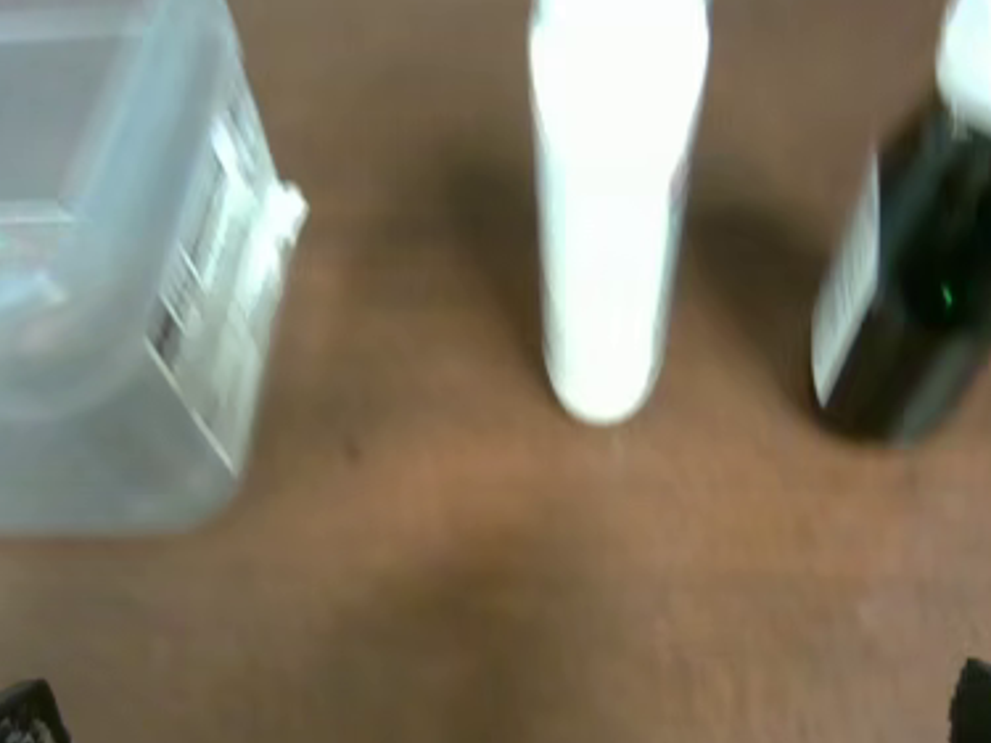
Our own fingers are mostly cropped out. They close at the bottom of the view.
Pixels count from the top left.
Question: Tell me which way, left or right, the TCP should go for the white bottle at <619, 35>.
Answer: right

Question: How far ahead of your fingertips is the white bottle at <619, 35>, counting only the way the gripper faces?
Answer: 3.3 inches

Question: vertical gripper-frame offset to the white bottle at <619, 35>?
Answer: up: 2.7 inches

